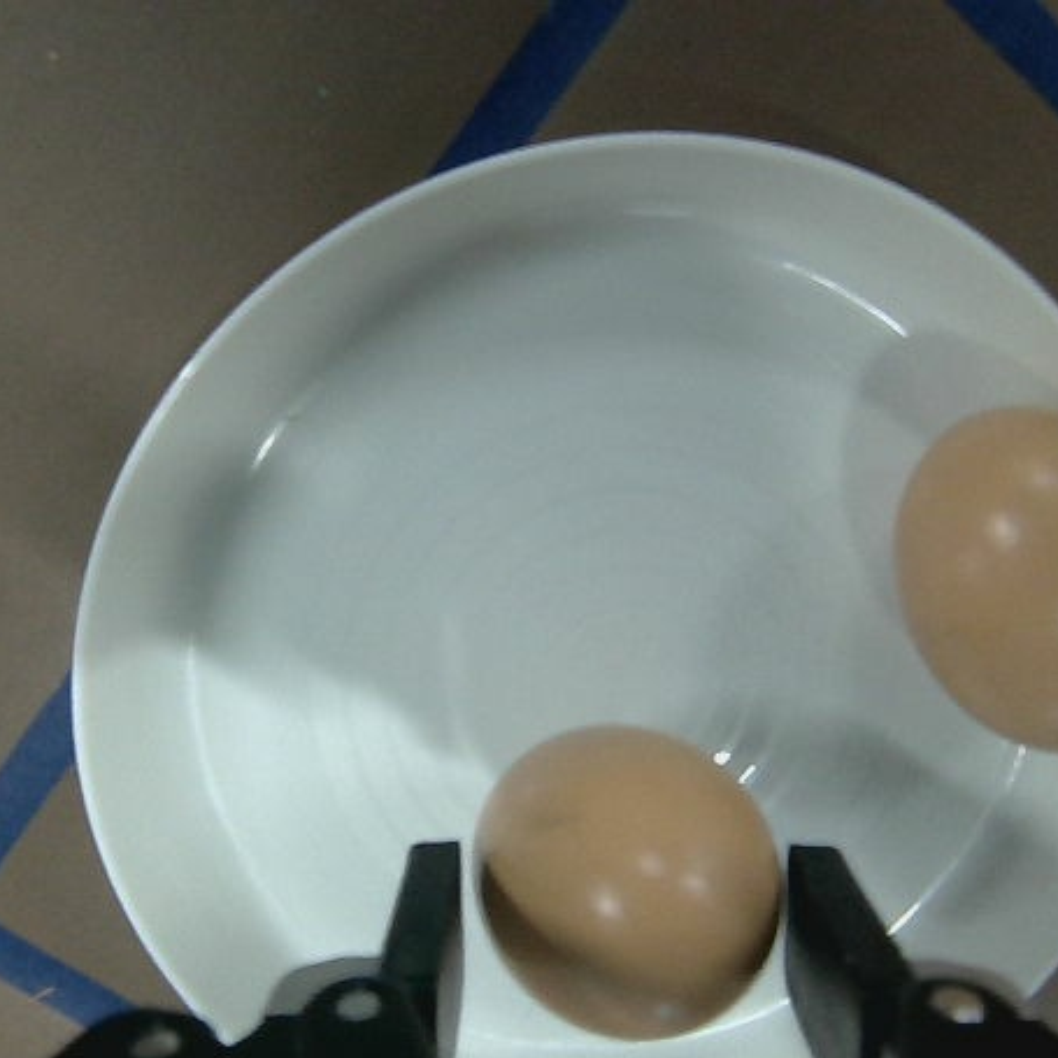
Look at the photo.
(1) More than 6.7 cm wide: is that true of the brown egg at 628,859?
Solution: No
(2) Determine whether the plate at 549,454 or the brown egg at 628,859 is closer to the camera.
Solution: The brown egg
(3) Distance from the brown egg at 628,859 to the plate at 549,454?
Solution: 7.2 cm
